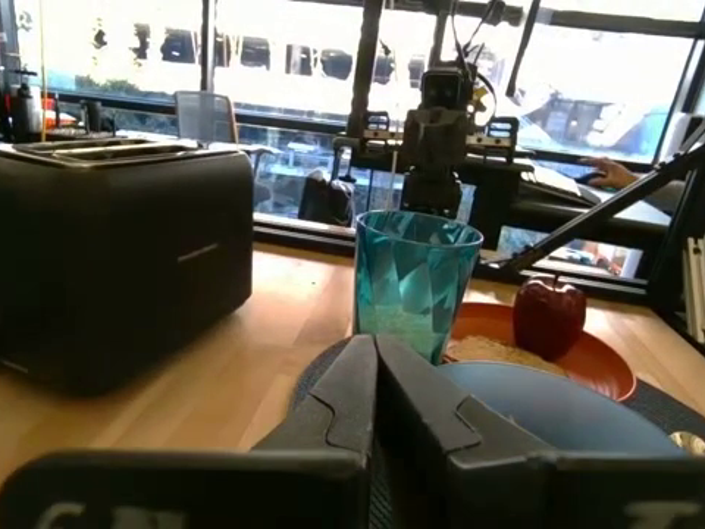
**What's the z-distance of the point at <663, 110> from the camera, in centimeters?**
326.3 cm, roughly.

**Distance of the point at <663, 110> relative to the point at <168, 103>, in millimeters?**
I get 3410 mm.

